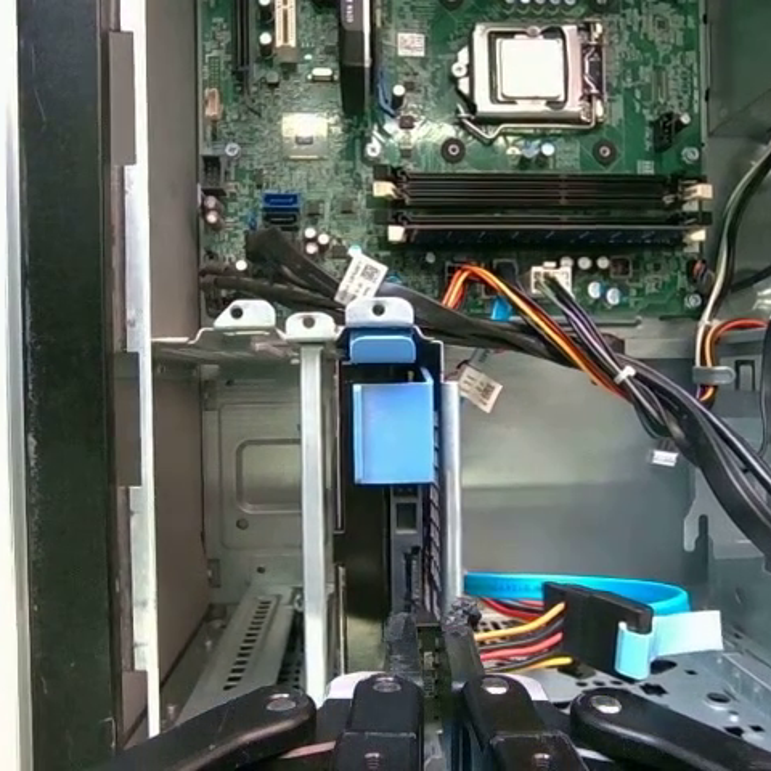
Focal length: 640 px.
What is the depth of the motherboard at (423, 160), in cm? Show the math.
Physical span ≈ 24.3 cm
Edges: (201, 160), (701, 160)
Span in the image = 701 - 201 = 500 px
Depth = focal length * physical span / span in the image = 640 * 24.3 / 500 = 31.1 cm
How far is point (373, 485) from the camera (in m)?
0.169
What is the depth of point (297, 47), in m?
0.298
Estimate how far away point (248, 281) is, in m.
0.254
